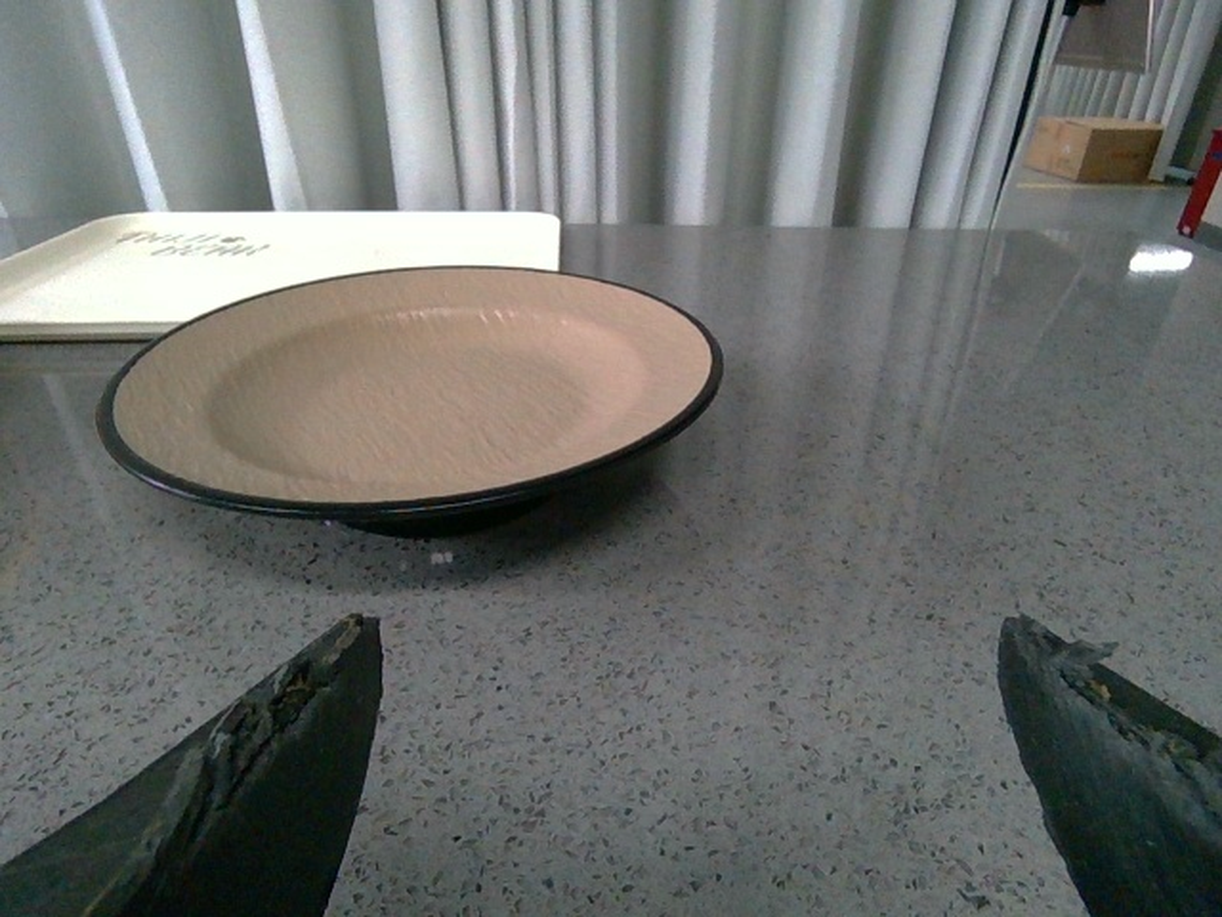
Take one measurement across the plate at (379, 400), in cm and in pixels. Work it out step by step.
True size ≈ 20.6 cm
Edge pixels: (98, 423), (720, 372)
Apparent size = √((720 - 98)² + (423 - 372)²) = 624 px
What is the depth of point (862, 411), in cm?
36.7
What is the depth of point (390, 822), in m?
0.173
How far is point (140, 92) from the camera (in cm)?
63.1
